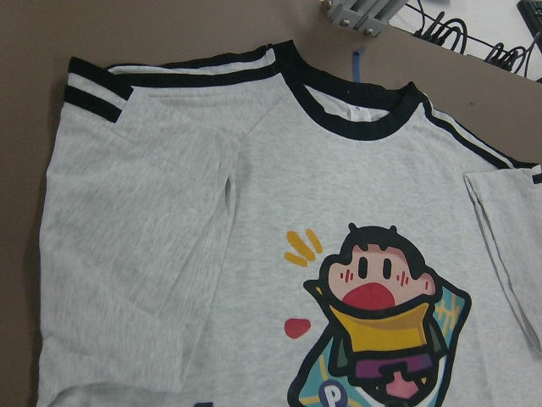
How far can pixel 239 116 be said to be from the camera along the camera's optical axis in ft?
1.133

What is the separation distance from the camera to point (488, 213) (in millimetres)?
444

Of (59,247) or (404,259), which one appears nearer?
(59,247)

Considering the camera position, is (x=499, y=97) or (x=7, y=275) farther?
(x=499, y=97)

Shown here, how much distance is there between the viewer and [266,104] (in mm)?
362

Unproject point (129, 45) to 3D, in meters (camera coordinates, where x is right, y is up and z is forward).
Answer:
(-0.116, 0.131, 0.321)

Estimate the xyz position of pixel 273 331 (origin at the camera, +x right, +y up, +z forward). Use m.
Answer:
(0.002, -0.096, 0.301)

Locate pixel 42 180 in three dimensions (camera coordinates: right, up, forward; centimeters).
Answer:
(-15.3, 1.7, 26.3)

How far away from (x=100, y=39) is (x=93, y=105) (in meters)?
0.065

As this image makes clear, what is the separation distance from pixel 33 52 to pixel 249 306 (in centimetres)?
24.5

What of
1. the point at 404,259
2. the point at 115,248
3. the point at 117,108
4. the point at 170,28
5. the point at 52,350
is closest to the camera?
the point at 52,350

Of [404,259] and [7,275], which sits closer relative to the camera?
[7,275]

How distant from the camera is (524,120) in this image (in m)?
0.548

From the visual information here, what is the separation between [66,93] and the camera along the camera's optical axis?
279 millimetres

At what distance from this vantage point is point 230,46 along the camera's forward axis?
367 millimetres

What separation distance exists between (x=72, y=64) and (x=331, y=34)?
0.269 meters

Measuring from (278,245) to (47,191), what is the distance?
6.78 inches

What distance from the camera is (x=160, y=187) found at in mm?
295

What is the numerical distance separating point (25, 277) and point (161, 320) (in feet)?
0.286

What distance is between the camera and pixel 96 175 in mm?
278

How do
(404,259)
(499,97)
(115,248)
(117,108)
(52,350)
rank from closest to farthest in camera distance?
(52,350) < (115,248) < (117,108) < (404,259) < (499,97)

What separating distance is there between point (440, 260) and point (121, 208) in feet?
1.006

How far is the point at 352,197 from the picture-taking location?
0.372m
